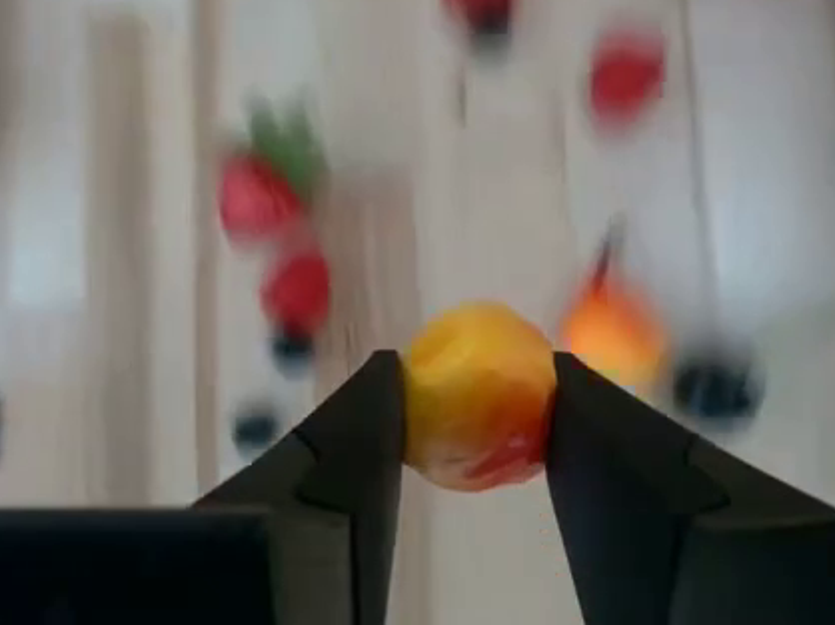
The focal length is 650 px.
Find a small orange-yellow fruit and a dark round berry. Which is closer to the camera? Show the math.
Small orange-yellow fruit: pixel (480, 378), depth ≈ 9.9 cm
Dark round berry: pixel (716, 386), depth ≈ 19.3 cm
Depths: 9.9 < 19.3
Closer: small orange-yellow fruit
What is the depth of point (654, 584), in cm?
6.5
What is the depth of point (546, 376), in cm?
9.9
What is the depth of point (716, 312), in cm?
20.8
